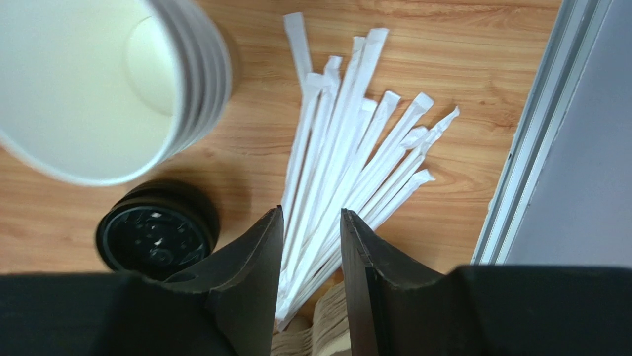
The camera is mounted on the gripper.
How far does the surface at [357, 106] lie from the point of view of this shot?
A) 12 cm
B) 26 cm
B) 26 cm
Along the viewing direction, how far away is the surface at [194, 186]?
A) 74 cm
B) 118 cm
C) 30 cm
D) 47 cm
C) 30 cm
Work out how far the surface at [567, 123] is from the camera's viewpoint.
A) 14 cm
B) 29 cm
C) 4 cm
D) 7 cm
B) 29 cm
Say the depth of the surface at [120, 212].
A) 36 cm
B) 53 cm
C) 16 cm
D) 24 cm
D) 24 cm
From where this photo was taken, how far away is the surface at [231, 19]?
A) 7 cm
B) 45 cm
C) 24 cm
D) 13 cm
C) 24 cm
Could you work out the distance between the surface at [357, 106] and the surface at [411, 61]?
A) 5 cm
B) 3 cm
A) 5 cm
